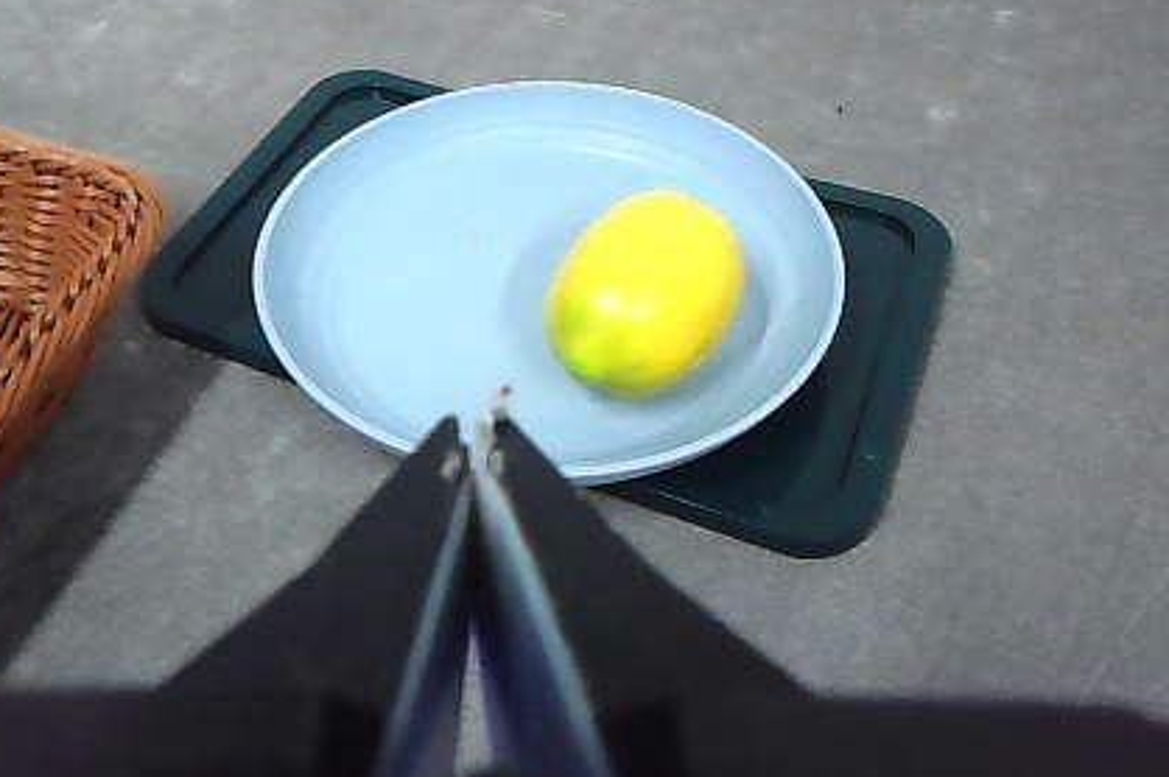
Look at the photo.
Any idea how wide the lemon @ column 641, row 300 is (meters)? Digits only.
0.071
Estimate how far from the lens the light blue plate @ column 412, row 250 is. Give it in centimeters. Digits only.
46.5
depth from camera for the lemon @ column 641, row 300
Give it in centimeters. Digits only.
37.9
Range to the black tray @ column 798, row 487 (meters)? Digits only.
0.384
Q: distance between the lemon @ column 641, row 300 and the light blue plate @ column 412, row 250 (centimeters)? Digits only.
11.4
